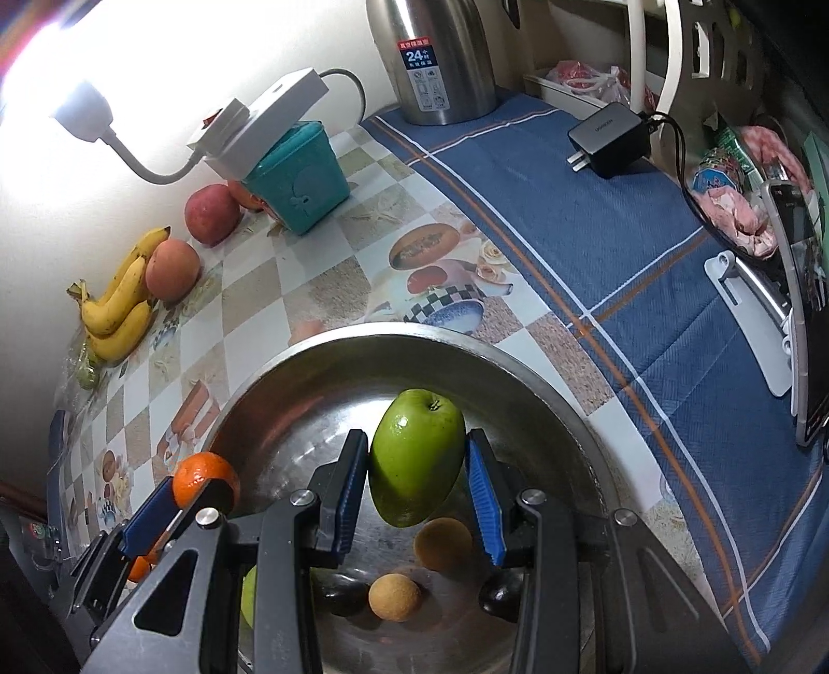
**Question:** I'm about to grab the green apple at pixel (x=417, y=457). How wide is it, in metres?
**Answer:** about 0.034 m

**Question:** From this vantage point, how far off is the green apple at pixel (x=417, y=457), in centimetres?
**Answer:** about 10.3 cm

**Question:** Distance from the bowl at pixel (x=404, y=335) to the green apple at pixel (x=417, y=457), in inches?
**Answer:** about 2.7 in

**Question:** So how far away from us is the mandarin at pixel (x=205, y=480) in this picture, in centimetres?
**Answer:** about 12.7 cm

